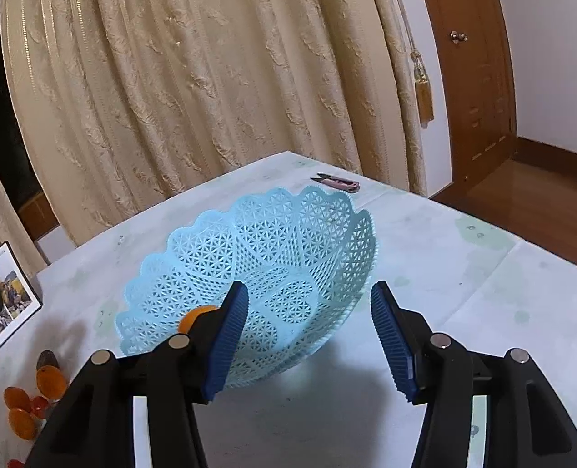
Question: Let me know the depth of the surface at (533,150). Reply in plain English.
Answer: Its depth is about 148.9 cm.

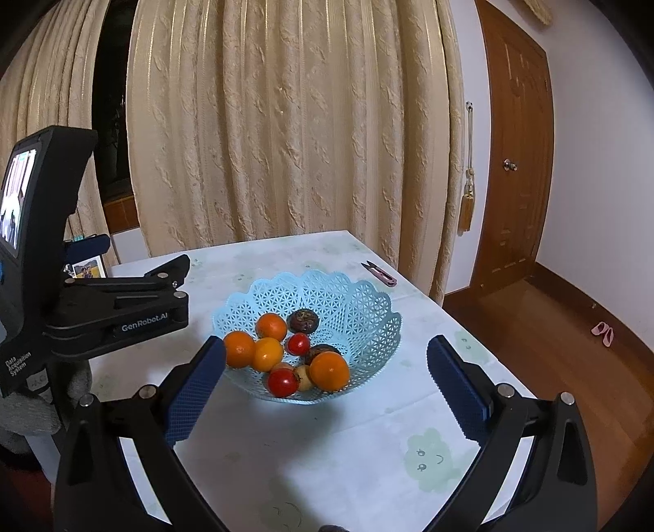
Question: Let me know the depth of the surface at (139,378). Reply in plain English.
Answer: Its depth is about 23.7 cm.

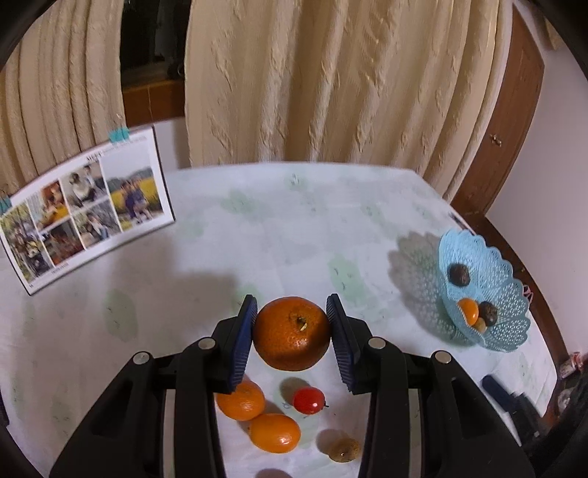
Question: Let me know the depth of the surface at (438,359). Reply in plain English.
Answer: Its depth is about 6.1 cm.

